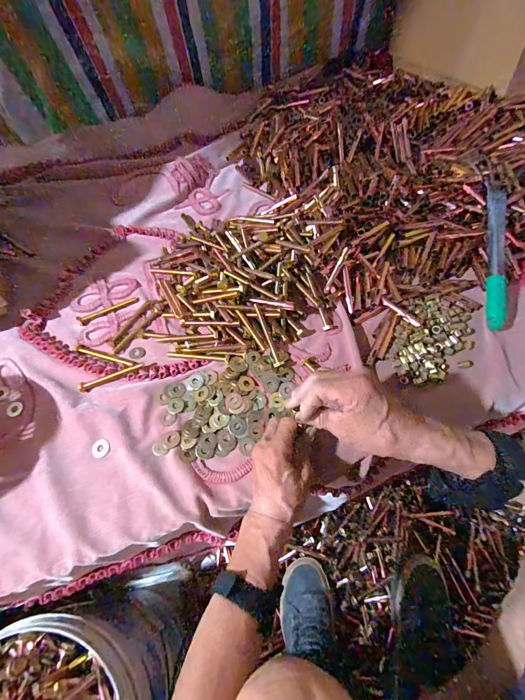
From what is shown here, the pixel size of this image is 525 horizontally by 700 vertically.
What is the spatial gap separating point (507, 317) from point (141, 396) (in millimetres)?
597

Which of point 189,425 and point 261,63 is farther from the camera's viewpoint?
point 261,63

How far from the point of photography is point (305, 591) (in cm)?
62.2

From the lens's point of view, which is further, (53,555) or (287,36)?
(287,36)

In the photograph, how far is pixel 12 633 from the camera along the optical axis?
47.5cm

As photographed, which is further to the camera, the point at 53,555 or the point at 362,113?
the point at 362,113

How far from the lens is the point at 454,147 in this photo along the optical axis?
68.1cm

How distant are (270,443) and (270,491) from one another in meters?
0.056

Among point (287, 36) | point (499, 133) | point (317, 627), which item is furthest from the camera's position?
point (287, 36)

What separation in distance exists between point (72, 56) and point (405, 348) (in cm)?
100.3

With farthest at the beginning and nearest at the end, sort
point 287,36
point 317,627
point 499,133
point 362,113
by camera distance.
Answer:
point 287,36 → point 362,113 → point 499,133 → point 317,627

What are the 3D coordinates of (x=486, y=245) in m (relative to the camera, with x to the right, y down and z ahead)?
(0.384, -0.180, 0.566)

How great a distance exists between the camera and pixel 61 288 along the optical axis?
0.612 metres

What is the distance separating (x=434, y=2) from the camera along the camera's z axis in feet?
2.568

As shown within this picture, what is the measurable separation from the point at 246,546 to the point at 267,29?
45.70 inches

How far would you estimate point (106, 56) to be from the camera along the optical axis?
2.642ft

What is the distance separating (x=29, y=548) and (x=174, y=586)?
450mm

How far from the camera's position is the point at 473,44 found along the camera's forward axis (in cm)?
75.1

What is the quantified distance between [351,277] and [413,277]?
0.367 ft

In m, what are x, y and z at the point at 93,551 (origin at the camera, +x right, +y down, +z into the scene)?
(-0.218, 0.259, 0.425)

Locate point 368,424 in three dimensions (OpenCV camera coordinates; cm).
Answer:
(10.4, 7.3, 32.4)

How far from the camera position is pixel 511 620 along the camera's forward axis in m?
0.346

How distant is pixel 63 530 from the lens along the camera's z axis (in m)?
0.432
